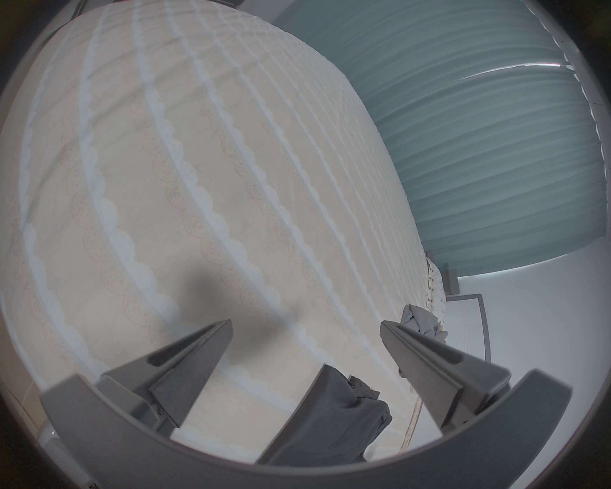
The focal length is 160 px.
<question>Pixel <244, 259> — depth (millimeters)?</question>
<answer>Approximately 154mm.</answer>
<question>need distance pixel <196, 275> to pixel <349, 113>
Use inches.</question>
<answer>28.1in or so.</answer>
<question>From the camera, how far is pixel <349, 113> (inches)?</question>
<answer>20.4in, roughly.</answer>
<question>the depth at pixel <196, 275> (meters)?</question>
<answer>Somewhere near 0.120m.</answer>
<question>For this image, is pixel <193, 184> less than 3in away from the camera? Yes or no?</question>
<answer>No.</answer>
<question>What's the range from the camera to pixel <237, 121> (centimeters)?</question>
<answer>Roughly 17.1cm.</answer>
